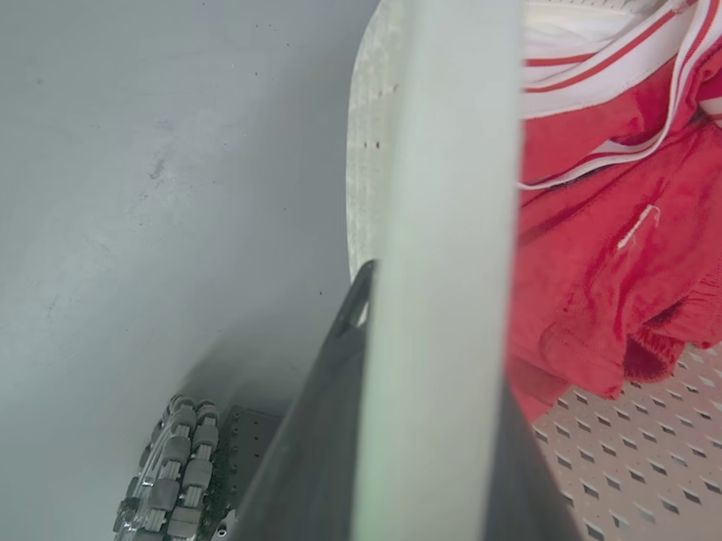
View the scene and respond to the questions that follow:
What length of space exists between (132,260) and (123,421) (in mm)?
178

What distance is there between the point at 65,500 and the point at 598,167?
598 mm

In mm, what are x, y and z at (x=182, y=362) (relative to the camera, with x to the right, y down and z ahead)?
(-184, 96, 479)

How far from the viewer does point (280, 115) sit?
0.406m

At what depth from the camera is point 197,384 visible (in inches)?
19.19

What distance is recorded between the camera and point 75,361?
0.459m

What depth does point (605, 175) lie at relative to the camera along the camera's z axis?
0.690 feet

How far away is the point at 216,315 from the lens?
46.8 cm

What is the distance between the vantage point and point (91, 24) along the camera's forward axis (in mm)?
377

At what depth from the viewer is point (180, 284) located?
17.82 inches

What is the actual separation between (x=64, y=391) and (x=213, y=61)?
35.6cm

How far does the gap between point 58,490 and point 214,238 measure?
0.320m

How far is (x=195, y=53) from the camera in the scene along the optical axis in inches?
15.24

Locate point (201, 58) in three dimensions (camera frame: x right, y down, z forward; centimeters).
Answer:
(-14.1, -18.9, 38.8)
